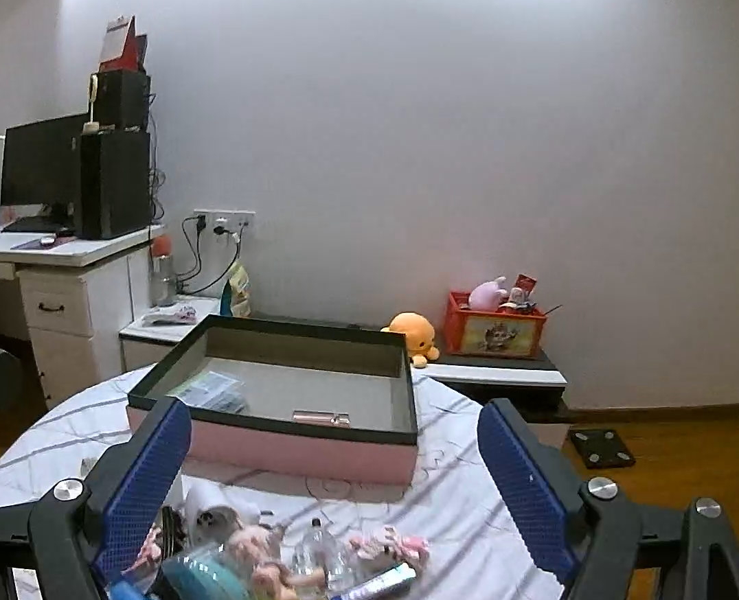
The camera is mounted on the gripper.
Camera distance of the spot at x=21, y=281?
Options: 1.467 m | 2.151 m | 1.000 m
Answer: 1.000 m
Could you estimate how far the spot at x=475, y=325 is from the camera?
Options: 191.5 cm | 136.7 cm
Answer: 136.7 cm
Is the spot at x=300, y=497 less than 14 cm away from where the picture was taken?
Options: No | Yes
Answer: No
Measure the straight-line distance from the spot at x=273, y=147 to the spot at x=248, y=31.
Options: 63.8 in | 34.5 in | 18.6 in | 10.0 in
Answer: 18.6 in
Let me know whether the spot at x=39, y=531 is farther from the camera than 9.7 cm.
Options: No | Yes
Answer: No
